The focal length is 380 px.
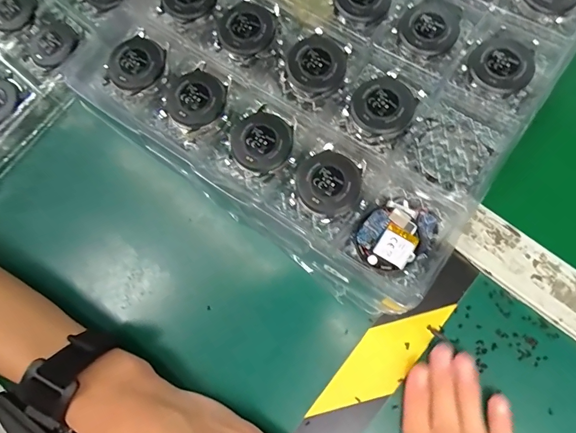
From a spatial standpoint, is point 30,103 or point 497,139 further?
point 30,103

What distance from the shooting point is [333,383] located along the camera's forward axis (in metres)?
0.279

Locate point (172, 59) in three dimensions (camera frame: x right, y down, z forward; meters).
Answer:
(-0.090, -0.121, 0.296)

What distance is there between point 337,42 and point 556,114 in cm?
17.5

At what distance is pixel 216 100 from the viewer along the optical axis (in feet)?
0.917

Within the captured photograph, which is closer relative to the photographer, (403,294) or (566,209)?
(403,294)

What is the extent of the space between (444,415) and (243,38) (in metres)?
0.304

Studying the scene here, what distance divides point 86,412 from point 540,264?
1.064ft

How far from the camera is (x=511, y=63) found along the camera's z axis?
268mm

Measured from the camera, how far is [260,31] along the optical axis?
0.289 meters

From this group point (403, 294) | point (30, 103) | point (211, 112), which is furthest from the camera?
point (30, 103)

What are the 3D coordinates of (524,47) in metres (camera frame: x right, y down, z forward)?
(0.167, -0.119, 0.271)

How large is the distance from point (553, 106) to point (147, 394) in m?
0.357

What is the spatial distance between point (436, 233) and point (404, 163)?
5.3cm

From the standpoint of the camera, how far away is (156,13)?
0.307 metres

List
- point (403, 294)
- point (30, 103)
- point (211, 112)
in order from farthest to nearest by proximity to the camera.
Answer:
point (30, 103) > point (211, 112) > point (403, 294)

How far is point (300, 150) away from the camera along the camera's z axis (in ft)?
0.896

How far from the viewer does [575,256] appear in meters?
0.281

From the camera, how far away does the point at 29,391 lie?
0.248m

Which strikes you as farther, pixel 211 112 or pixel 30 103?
pixel 30 103

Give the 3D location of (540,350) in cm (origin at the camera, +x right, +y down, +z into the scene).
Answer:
(17.7, 9.4, 26.8)

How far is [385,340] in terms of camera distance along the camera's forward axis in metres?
0.281

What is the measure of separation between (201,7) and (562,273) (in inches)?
13.18
